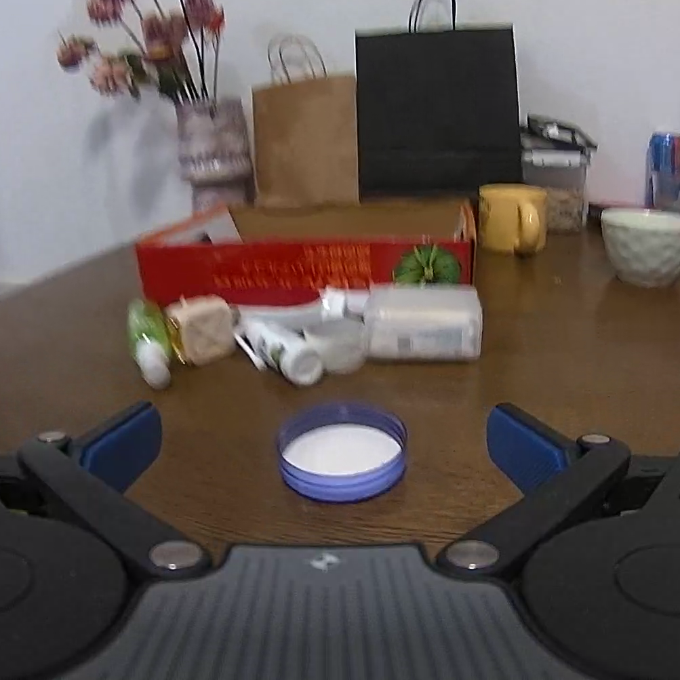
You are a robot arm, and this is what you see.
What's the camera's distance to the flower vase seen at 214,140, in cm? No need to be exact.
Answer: 84 cm.
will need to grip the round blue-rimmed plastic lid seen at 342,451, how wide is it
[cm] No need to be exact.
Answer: Something like 6 cm.
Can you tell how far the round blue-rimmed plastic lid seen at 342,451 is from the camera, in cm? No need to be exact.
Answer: Its depth is about 25 cm.
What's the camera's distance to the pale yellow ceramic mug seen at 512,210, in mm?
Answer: Somewhere near 609 mm.
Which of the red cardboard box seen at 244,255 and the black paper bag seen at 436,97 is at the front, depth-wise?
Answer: The red cardboard box, by the look of it.
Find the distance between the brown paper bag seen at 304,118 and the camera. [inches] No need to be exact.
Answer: About 33 in from the camera.
